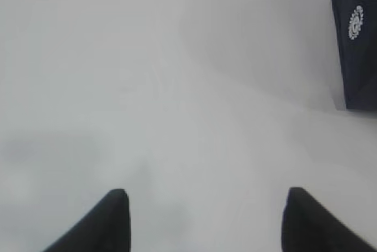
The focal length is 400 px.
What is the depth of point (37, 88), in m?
0.509
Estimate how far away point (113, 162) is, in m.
0.436
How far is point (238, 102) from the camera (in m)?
0.472
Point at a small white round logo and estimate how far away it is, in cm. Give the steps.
Position in the image: (356, 22)
Endpoints: (350, 38), (361, 5)
Size in pixels = √((361 - 350)² + (38 - 5)²) = 35 px
Physical size ≈ 3.7 cm
Depth = focal length · physical size / size in pixels = 400 · 3.7 / 35 = 42.3 cm
